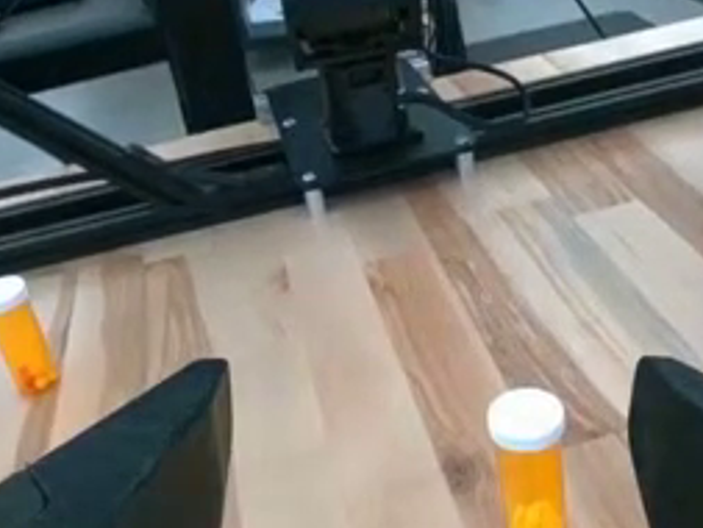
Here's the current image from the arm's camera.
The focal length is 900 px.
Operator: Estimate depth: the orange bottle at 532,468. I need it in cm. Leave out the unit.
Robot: 32
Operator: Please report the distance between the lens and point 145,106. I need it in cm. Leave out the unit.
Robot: 103
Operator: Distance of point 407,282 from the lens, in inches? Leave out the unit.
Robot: 21
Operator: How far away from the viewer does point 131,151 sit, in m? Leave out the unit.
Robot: 0.61
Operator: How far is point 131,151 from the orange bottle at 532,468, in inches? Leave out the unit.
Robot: 15
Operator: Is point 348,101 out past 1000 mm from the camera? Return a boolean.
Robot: False
